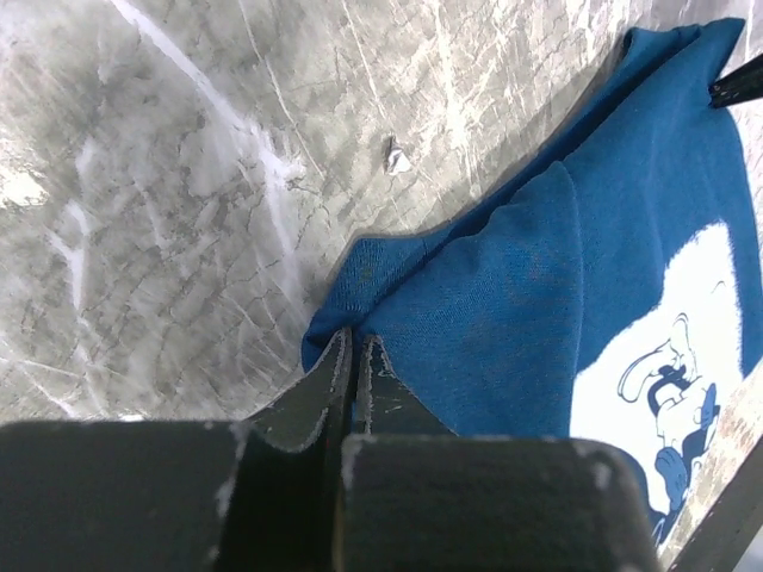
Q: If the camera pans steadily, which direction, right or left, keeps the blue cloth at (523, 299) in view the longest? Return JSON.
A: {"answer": "right"}
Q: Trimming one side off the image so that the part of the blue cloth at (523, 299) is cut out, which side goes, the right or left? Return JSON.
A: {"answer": "right"}
